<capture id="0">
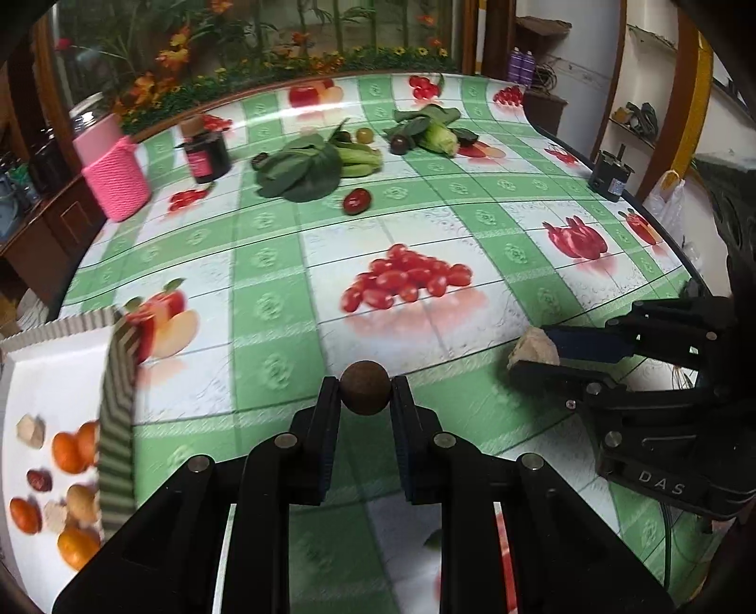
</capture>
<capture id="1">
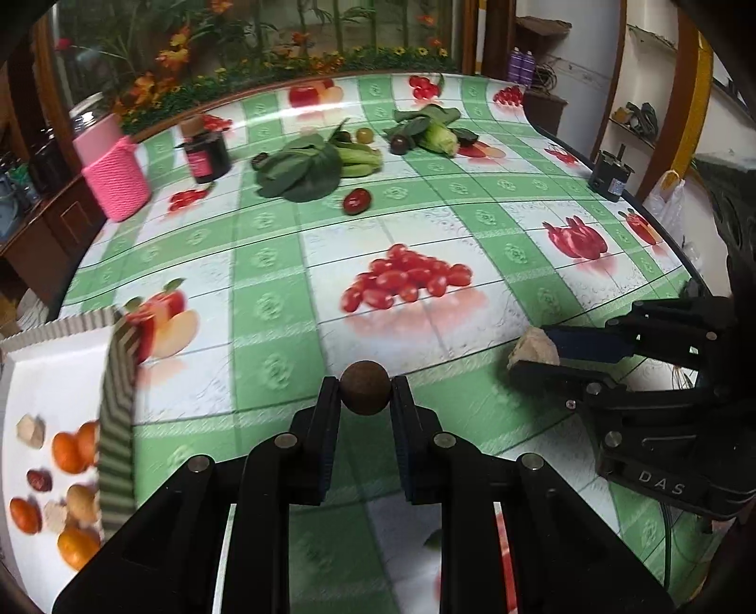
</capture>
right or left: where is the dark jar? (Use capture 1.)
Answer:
left
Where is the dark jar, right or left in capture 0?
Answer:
left
